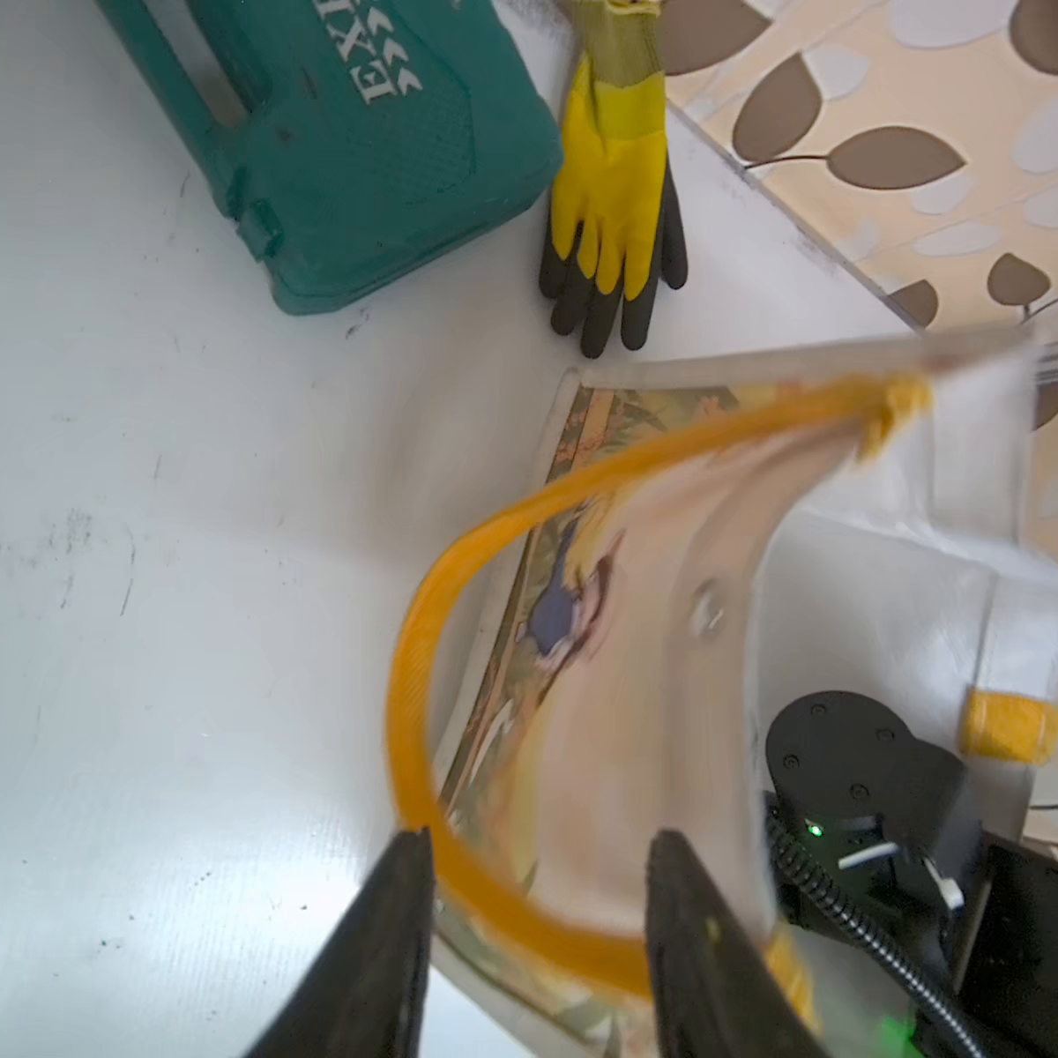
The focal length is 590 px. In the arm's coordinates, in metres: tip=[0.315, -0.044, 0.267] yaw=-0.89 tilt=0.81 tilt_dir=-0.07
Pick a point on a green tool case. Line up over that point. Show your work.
Green tool case: pixel (393, 145)
Spot straight below the gripper: (248, 673)
Error right in the picture ≈ 0.045 m
Error up in the picture ≈ 0.244 m
Picture right, in the arm's axes = (cos(yaw), sin(yaw)) = (cos(-0.89), sin(-0.89)) = (0.629, -0.777)
Picture up, in the arm's axes = (-sin(yaw), cos(yaw)) = (0.777, 0.629)
Move = error right · picture right + error up · picture up = 0.045 · (0.629, -0.777) + 0.244 · (0.777, 0.629) = (0.218, 0.119) m
Goal = tip + move = (0.315, -0.044) + (0.218, 0.119) = (0.533, 0.075) m
Length of the move = √(0.218² + 0.119²) = 0.248 m
Lined up before the move (within 0.02 m)? 0.248 ≥ 0.02, so no
